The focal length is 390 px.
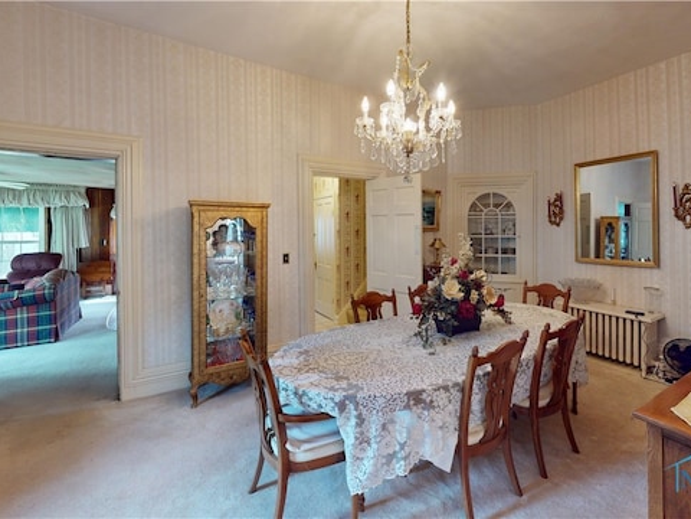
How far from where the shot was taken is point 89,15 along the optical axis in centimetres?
302

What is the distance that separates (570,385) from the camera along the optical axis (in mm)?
3024

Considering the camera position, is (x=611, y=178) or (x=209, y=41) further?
(x=611, y=178)

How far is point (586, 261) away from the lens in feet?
13.9

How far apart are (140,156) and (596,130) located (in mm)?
4483

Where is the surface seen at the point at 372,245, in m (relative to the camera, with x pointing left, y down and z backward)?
(-0.34, -0.16, -4.75)

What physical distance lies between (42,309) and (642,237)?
6774 millimetres

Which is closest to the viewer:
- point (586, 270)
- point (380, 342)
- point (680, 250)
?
point (380, 342)

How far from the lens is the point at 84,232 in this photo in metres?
9.14

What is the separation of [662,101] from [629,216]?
1104 millimetres

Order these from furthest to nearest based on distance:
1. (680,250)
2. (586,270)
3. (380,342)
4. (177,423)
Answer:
(586,270)
(680,250)
(177,423)
(380,342)

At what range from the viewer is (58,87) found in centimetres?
298

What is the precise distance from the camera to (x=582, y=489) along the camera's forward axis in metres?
2.00

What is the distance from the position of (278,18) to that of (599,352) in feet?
14.1

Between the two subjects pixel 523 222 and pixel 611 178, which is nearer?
pixel 611 178

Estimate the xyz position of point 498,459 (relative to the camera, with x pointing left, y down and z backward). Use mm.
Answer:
(-932, 1207, -2323)

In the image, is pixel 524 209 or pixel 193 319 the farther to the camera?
pixel 524 209

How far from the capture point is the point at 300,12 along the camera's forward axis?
2842 mm

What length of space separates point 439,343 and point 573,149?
341 cm

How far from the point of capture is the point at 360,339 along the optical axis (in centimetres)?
239

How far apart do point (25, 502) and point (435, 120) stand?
125 inches

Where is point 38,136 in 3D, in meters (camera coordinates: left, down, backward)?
(2.16, -0.87, -2.91)

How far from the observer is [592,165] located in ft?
13.6
